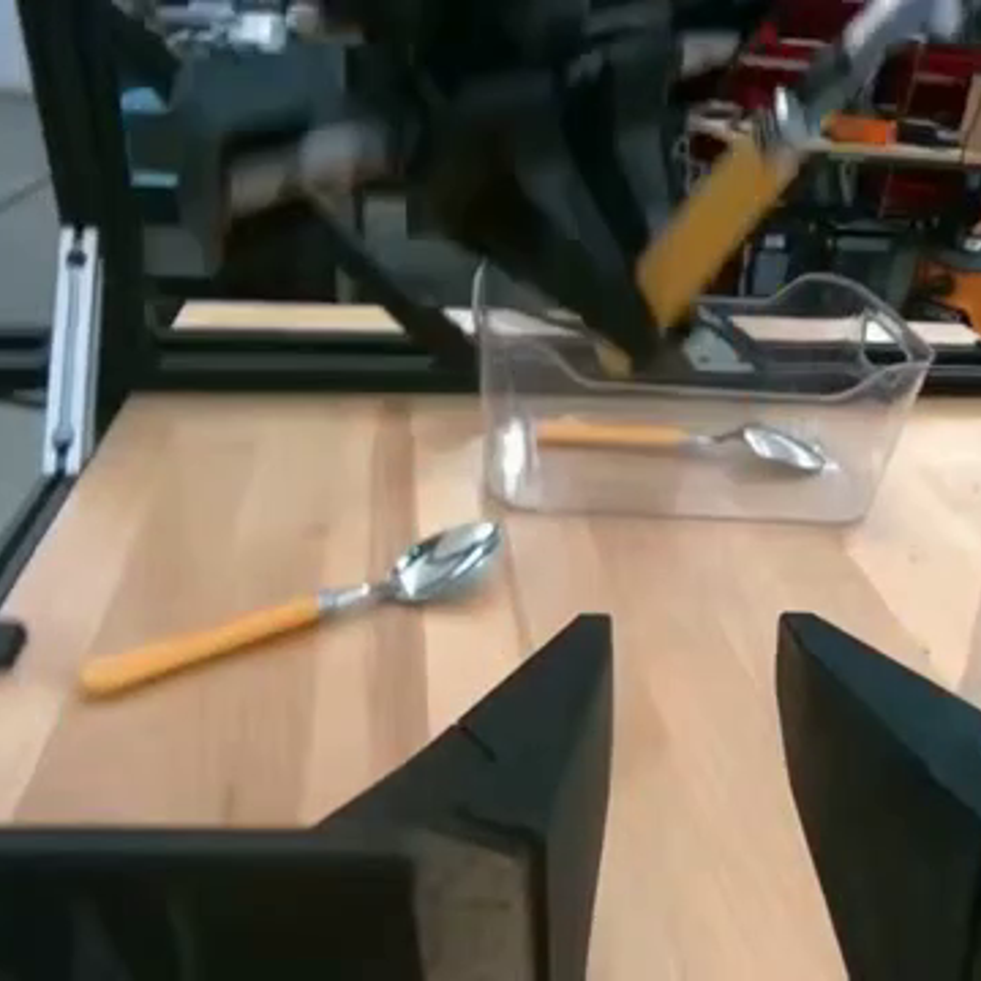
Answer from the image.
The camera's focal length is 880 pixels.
Find the left/right offset of the orange handle at (115,671) relative to the tips of the gripper. Answer in cm. No need to be exact. Answer in JSON. Positive means right.

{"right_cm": -21}

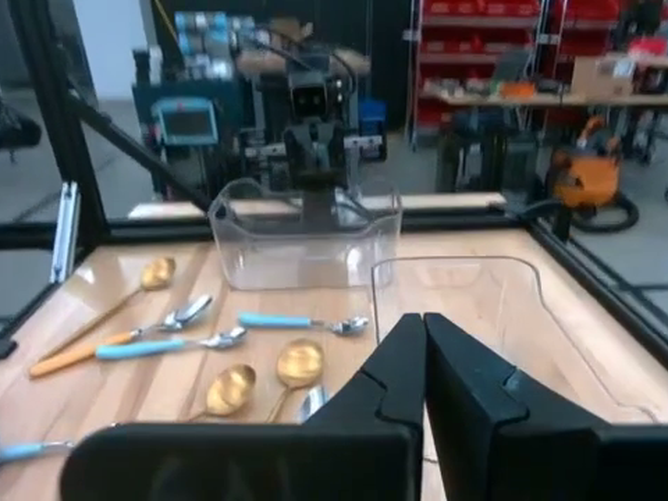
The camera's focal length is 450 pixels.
Find the left/right offset of the gold spoon at (230,390) relative to the tips of the gripper. Answer in cm. No need to be exact. Answer in JSON. Positive means right.

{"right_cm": -15}

